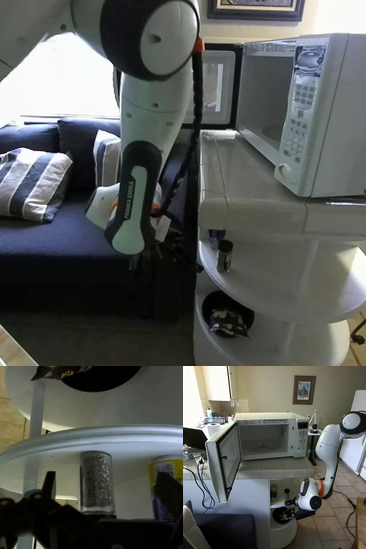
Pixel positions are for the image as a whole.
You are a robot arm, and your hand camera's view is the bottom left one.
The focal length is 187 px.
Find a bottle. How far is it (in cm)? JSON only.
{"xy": [97, 483], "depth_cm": 22.8}
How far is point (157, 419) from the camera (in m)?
0.33
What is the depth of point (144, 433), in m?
0.22
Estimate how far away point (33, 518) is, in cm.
11.5
